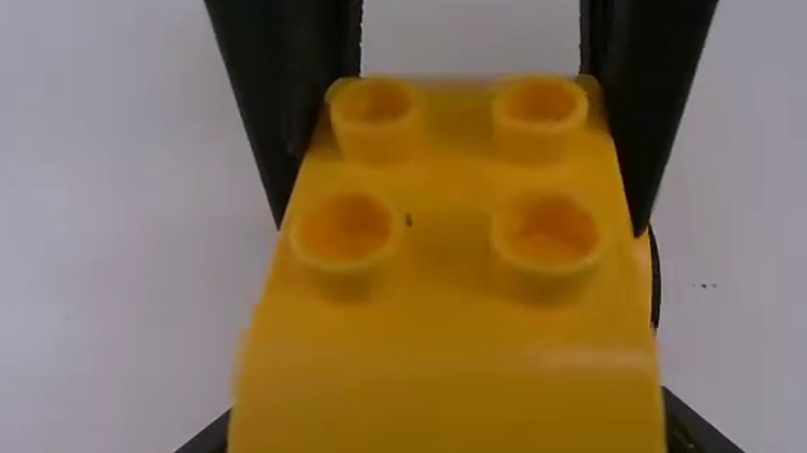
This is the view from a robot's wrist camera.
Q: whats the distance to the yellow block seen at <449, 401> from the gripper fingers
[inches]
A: 1.9 in, roughly.
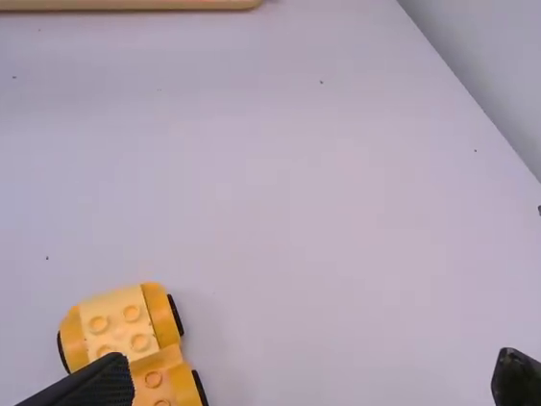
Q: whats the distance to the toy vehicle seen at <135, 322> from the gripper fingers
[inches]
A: 5.3 in, roughly.
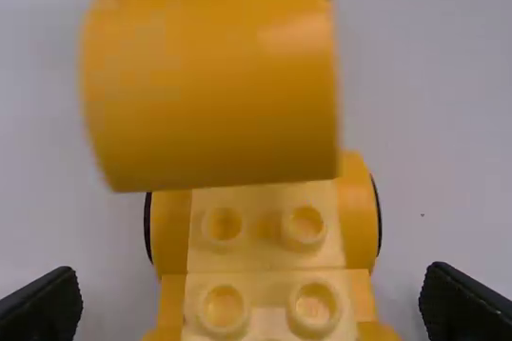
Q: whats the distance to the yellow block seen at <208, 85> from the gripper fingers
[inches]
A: 2.6 in, roughly.
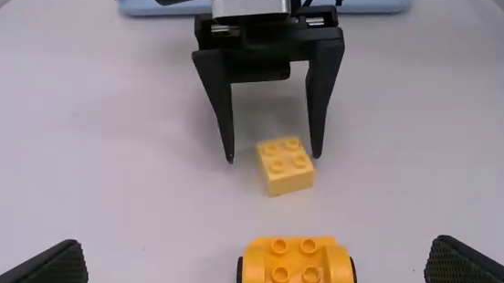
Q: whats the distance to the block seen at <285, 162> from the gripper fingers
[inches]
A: 6.1 in, roughly.
